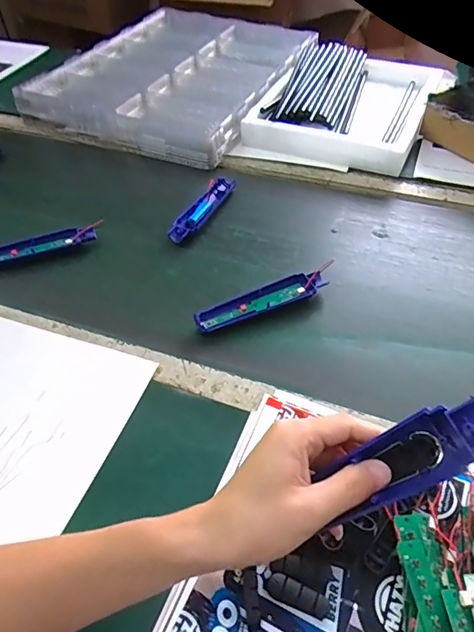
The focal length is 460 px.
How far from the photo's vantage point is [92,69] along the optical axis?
0.978 m

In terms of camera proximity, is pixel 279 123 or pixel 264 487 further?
pixel 279 123

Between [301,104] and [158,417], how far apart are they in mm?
645

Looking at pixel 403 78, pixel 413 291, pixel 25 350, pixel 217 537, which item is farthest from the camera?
pixel 403 78

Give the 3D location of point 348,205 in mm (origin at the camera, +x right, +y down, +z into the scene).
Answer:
(176, -173, 724)

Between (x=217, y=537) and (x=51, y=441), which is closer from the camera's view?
(x=217, y=537)

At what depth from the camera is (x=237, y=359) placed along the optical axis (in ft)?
1.778

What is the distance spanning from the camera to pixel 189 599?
35.4 cm

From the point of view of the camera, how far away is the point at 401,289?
0.595 metres

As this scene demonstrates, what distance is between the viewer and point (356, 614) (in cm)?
34.3

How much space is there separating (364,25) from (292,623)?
92.00 inches

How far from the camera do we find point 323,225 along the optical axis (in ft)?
2.247

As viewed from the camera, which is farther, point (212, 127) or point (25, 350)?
point (212, 127)

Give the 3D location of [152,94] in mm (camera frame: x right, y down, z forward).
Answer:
(-163, -428, 890)

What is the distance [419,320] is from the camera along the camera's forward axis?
55.9cm

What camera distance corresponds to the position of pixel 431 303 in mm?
574

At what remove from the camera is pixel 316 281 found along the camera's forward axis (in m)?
0.576

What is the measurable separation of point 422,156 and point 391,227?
186 mm

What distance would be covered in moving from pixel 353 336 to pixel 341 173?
34.4 cm

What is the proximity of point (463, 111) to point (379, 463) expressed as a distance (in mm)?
732

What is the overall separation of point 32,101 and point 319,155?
554 mm

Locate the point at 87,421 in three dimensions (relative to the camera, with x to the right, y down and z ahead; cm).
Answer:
(-14.9, 10.5, 46.2)

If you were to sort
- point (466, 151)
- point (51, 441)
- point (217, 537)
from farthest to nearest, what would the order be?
point (466, 151) → point (51, 441) → point (217, 537)
